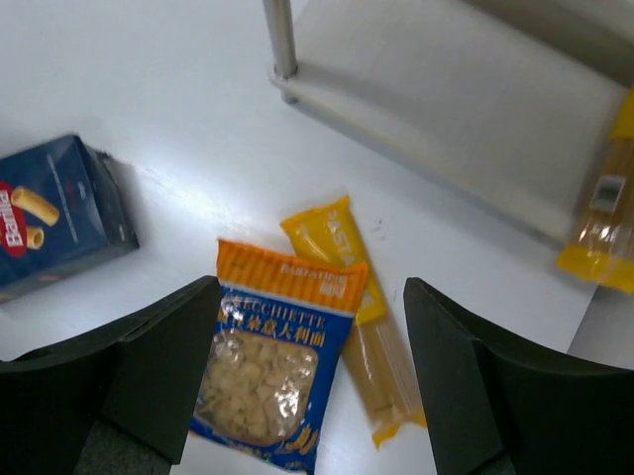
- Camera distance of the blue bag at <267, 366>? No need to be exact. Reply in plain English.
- It's 17 inches away.
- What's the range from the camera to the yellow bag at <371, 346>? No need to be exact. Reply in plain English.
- 18 inches or so.
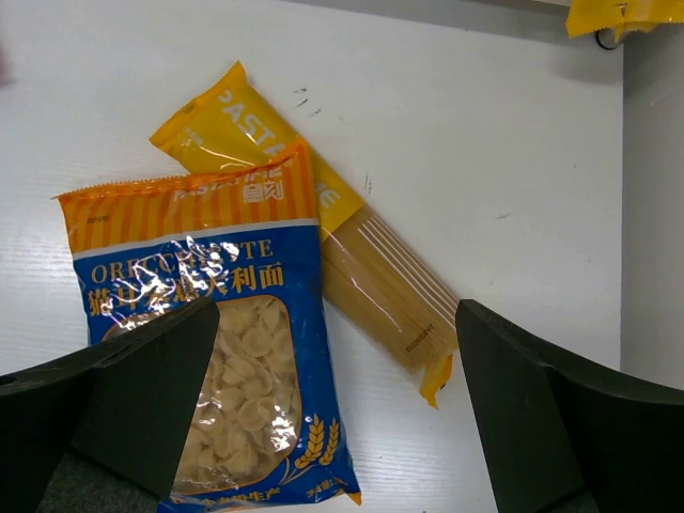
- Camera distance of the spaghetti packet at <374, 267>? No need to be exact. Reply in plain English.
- It's 12 inches away.
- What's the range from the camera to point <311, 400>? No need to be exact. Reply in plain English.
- 11 inches or so.
